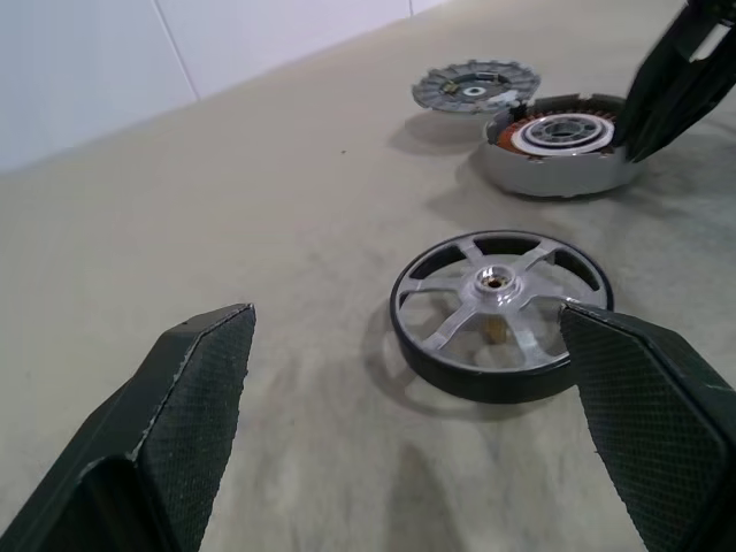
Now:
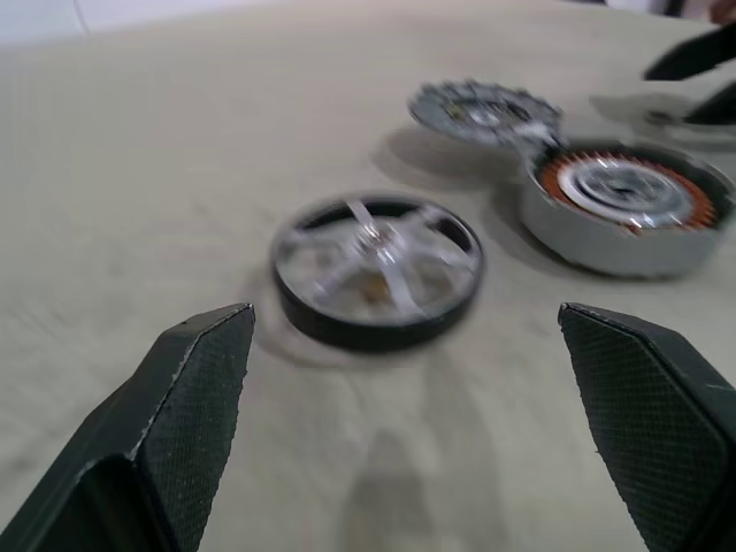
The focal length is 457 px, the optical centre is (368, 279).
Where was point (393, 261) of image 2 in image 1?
[511, 301]
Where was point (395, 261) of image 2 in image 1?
[512, 301]
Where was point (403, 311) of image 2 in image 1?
[528, 355]
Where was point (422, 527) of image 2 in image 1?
out of view
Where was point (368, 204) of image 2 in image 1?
[480, 243]
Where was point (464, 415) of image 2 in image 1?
hidden
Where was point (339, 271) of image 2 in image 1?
[459, 319]
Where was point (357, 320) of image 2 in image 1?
[482, 369]
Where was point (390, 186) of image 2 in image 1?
[498, 219]
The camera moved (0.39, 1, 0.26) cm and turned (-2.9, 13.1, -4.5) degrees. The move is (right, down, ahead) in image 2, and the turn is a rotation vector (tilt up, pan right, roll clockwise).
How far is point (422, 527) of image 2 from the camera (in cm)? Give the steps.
In image 1: out of view, so can't triangulate
Depth by eye ≈ 12.6 cm
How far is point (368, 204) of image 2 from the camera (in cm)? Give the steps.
In image 1: (480, 243)
Lens distortion: small
Corrected for the turn = (480, 243) rotated by (2.9, -13.1, 4.5) degrees = (377, 226)
Parallax in y = 226 - 204 = 22 px
Pixels from centre = 226 - 279 = -53 px
Depth = (focal length × move down - pixels from centre × move ahead) / parallax = (457 × 1 - (-53) × 0.26) / 22 = (457 - (-13.78)) / 22 = 470.78 / 22 = 21.4 cm
